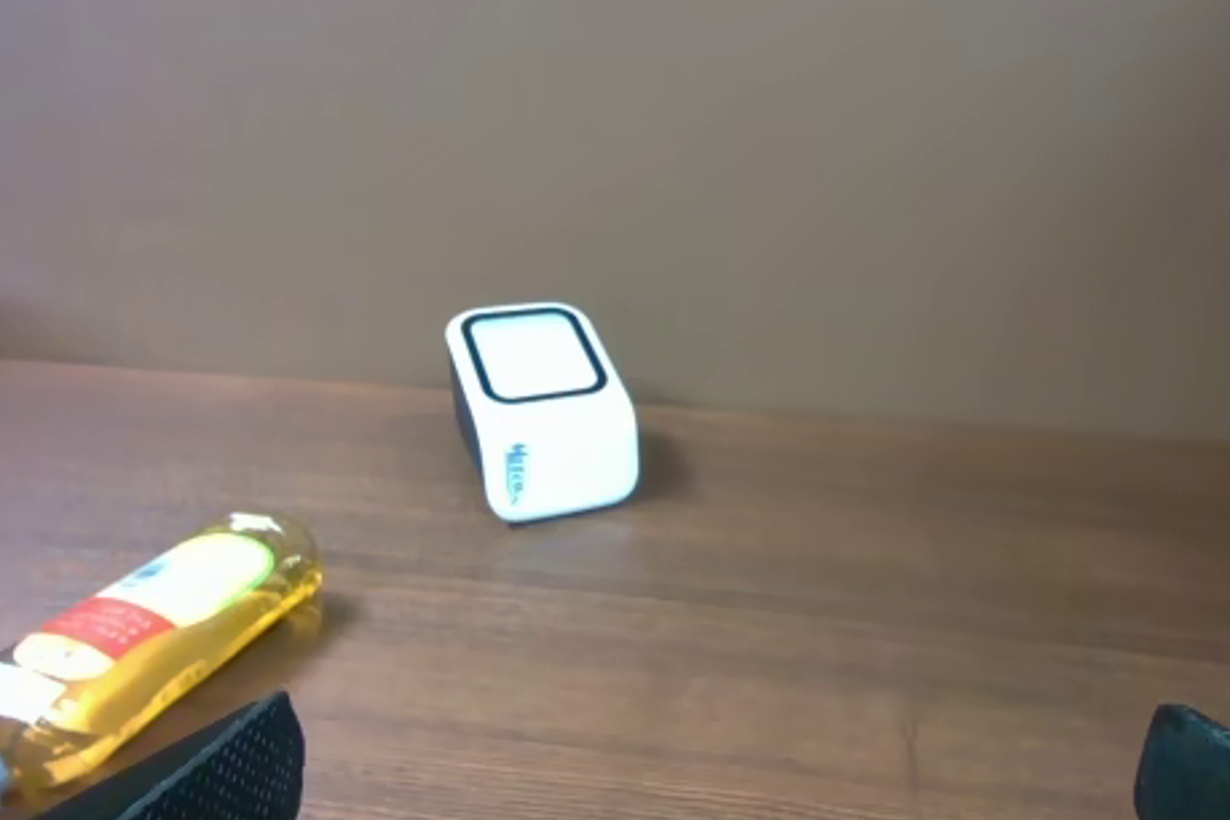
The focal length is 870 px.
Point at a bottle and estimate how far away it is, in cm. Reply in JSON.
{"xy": [71, 690], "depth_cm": 30.0}
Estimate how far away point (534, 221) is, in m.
0.584
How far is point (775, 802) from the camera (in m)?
0.318
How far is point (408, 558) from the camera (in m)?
0.444
